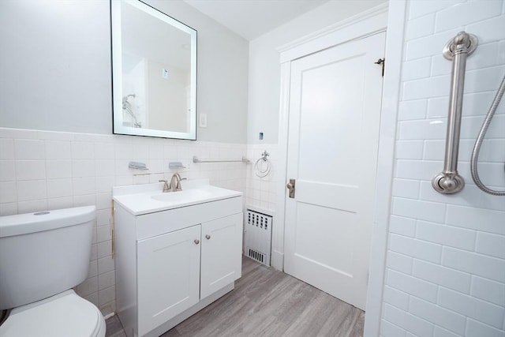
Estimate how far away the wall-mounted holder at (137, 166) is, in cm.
143.9
